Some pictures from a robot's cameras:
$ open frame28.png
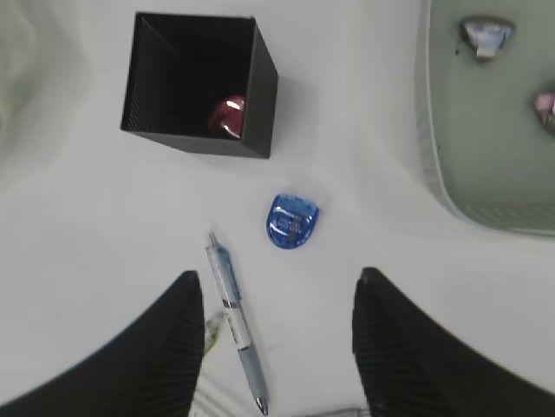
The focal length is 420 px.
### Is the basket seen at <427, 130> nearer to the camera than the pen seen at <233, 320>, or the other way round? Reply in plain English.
The basket is in front.

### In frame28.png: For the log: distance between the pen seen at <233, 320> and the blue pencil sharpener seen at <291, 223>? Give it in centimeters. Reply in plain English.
That's roughly 9.0 cm.

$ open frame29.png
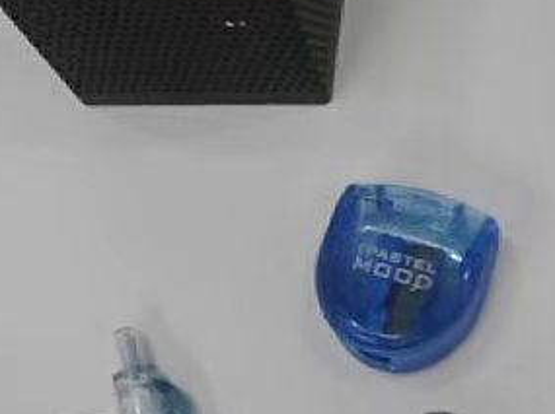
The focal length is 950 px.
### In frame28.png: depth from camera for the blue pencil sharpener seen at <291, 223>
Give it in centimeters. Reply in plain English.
That's 32.4 cm.

